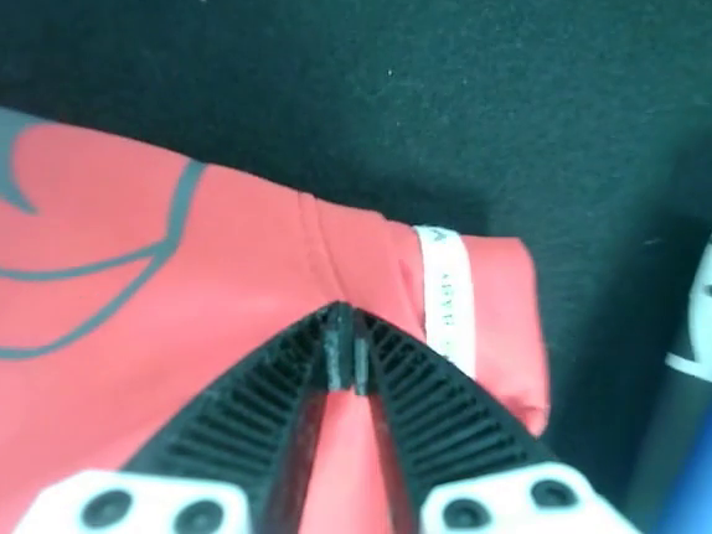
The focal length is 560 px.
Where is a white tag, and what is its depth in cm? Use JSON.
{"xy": [449, 317], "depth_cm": 13.5}
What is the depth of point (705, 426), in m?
0.136
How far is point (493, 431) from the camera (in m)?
0.092
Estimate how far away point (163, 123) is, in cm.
15.0
